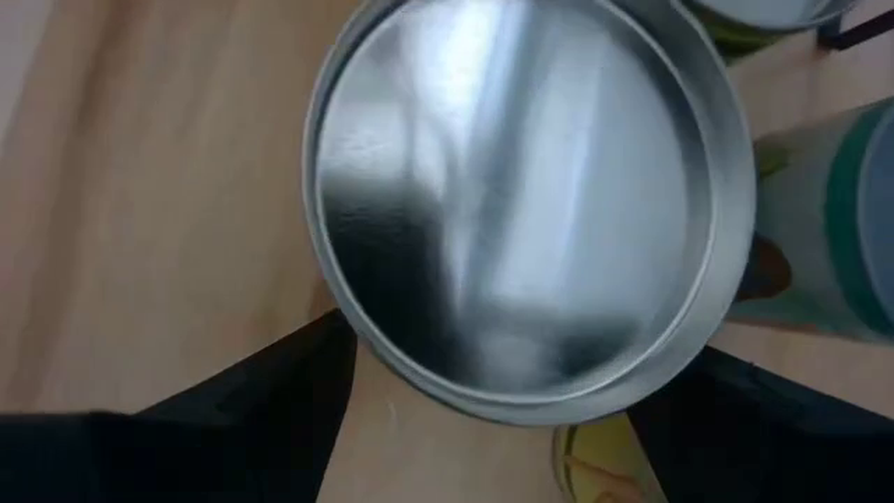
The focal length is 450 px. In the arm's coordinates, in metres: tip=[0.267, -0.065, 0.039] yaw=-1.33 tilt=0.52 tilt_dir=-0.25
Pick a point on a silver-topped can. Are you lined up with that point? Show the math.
Silver-topped can: at (524, 210)
Spot straight below the gripper: (491, 334)
Error right in the picture ~ -0.005 m, ignoring height (the point only appears right of the landing spot because of the viewpoint)
Error up in the picture ~ 0.024 m
Picture right, in the arm's axes = (cos(yaw), sin(yaw)) = (cos(-1.33), sin(-1.33)) = (0.238, -0.971)
Picture up, in the arm's axes = (-sin(yaw), cos(yaw)) = (0.971, 0.238)
Move = error right * picture right + error up * picture up = -0.005 * (0.238, -0.971) + 0.024 * (0.971, 0.238) = (0.022, 0.011) m
Goal = tip + move = (0.267, -0.065) + (0.022, 0.011) = (0.289, -0.054) m
Distance to move = sqrt(0.022**2 + 0.011**2) = 0.025 m
Lined up (within 0.02 m)? 0.025 >= 0.02, so no
